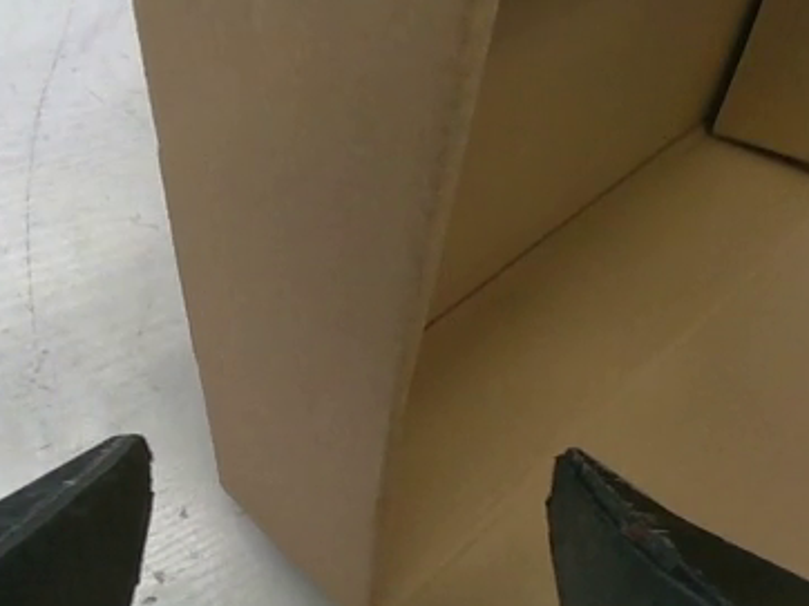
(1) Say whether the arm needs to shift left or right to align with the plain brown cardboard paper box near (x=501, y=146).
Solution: right
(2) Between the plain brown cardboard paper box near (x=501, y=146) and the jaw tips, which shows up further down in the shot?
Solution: the jaw tips
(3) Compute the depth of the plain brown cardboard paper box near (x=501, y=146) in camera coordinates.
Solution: 0.249m
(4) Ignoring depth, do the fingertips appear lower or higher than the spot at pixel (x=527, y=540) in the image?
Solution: higher
